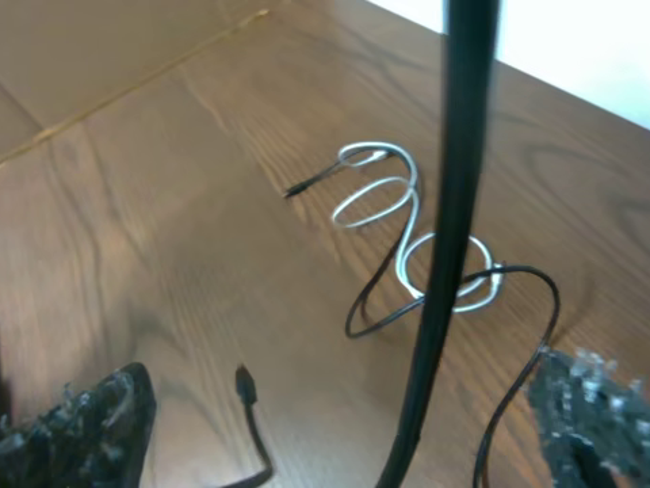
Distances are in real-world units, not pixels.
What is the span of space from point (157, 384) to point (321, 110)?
0.412 meters

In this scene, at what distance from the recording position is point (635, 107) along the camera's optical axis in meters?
0.464

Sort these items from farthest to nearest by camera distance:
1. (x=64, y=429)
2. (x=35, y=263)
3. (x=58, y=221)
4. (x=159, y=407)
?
(x=58, y=221)
(x=35, y=263)
(x=159, y=407)
(x=64, y=429)

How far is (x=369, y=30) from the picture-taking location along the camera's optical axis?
714 millimetres

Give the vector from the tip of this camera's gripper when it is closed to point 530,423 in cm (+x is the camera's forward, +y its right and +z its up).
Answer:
(24.2, 15.8, -10.4)

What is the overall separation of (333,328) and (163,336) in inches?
7.44

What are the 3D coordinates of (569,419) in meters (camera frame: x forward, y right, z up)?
(0.081, 0.046, -0.033)

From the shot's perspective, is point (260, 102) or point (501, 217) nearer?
point (501, 217)

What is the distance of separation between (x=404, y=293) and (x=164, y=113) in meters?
0.530

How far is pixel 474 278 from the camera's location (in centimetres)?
41.5

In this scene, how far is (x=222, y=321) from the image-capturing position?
464mm

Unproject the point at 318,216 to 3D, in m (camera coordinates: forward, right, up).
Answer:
(0.513, -0.007, 0.032)

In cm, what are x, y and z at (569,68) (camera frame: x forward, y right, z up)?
(50.7, 28.7, 20.6)

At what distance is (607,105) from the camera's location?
0.492 meters

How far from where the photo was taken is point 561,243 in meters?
0.416

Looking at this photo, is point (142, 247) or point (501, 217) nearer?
point (501, 217)

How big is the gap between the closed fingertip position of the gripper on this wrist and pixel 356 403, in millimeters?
305

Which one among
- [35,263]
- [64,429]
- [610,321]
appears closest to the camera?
[64,429]

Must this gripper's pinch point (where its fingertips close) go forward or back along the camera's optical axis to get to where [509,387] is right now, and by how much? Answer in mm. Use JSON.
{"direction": "forward", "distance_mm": 261}

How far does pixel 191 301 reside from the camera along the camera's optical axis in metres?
0.491

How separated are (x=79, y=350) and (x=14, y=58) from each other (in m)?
0.519

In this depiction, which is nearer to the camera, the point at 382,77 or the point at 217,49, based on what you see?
the point at 382,77

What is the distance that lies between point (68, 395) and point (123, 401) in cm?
46.1

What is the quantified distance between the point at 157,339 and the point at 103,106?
0.530 metres

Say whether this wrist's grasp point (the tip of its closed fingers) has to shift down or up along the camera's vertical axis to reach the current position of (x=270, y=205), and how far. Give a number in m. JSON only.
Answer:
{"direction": "up", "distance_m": 0.082}

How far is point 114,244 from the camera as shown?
1.893 ft

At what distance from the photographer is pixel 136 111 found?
75.9 cm
